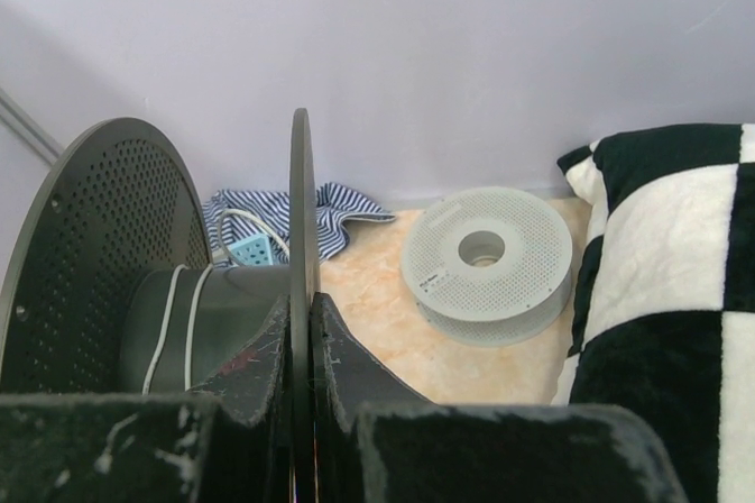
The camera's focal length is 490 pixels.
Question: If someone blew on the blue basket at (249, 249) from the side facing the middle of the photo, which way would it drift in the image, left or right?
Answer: left

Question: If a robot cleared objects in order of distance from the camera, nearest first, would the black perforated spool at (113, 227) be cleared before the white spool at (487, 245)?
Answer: yes

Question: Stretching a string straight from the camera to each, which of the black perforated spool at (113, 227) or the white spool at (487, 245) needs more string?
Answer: the white spool

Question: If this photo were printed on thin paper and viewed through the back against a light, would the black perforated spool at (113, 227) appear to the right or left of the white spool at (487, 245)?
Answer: right

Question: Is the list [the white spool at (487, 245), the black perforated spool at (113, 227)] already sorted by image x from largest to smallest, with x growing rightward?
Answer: yes

